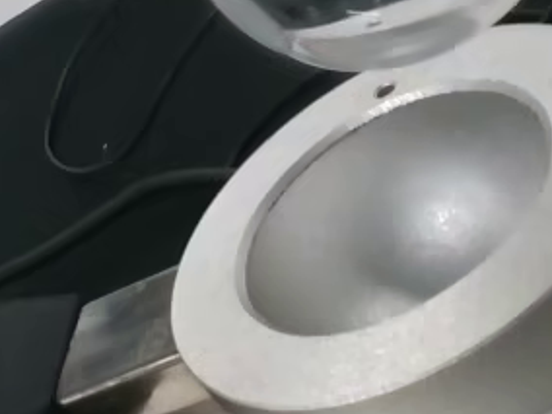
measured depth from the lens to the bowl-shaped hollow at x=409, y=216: 195 mm
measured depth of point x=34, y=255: 490 mm
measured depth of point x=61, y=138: 580 mm
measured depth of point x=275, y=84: 500 mm
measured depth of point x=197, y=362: 178 mm
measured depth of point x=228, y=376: 172 mm
